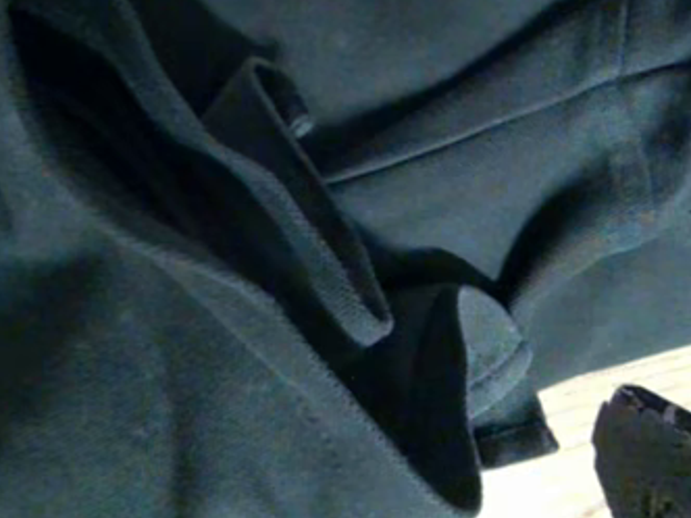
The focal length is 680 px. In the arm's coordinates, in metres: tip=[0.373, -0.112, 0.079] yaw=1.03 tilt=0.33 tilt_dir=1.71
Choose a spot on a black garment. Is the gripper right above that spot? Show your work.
Black garment: pixel (517, 71)
Going straight down, the gripper lands at: (239, 348)
Offset right in the image ~ 0.076 m
Offset up in the image ~ 0.044 m
Image right, in the arm's axes = (cos(yaw), sin(yaw)) = (cos(1.03), sin(1.03)) = (0.515, 0.857)
Image up, in the arm's axes = (-sin(yaw), cos(yaw)) = (-0.857, 0.515)
Move = offset right * image right + offset up * image up = 0.076 * (0.515, 0.857) + 0.044 * (-0.857, 0.515) = (0.001, 0.088) m
Goal = tip + move = (0.373, -0.112) + (0.001, 0.088) = (0.374, -0.024) m
Length of the move = sqrt(0.001**2 + 0.088**2) = 0.088 m
Lined up (within 0.02 m)? 0.088 >= 0.02, so no
